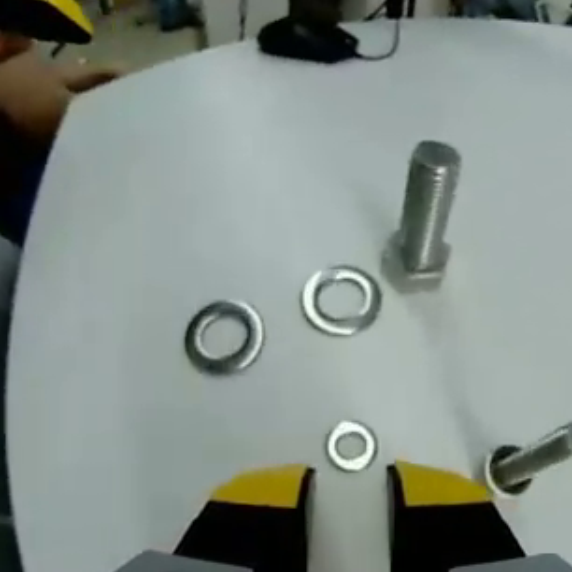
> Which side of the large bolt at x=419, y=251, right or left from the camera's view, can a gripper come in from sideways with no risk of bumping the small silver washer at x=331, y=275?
Right
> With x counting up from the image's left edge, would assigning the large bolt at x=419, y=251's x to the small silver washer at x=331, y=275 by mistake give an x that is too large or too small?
Too large
